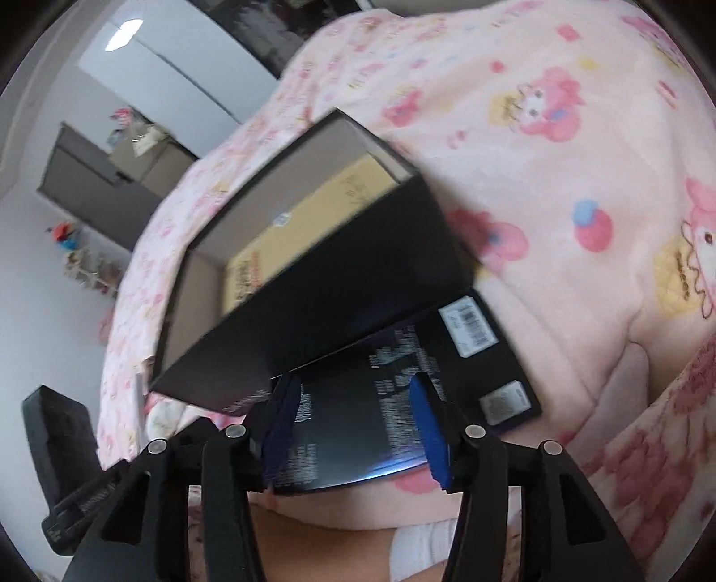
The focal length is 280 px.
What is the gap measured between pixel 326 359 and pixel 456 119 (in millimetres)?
269

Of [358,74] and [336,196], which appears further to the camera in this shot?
[358,74]

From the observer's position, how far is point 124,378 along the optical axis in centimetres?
58.4

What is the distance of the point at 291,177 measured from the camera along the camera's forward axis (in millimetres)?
318

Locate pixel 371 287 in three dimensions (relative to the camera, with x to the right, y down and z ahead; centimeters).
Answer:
(1.0, -1.1, 16.7)

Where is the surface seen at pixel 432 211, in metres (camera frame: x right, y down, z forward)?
(0.041, -0.049, 0.135)

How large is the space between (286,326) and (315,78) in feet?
2.735

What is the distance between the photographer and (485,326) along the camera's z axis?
6.28 inches

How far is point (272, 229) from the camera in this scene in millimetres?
359

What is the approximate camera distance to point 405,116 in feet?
0.956

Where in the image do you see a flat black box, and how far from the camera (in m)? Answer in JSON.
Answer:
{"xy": [402, 385], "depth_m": 0.167}

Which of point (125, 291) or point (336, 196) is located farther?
point (125, 291)

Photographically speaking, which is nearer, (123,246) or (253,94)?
(253,94)

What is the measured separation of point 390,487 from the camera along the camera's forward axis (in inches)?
6.27

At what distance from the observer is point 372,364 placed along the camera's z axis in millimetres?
185

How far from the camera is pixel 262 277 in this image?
1.042ft

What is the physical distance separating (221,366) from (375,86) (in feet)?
1.539

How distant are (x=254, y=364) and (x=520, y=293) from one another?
0.648 feet
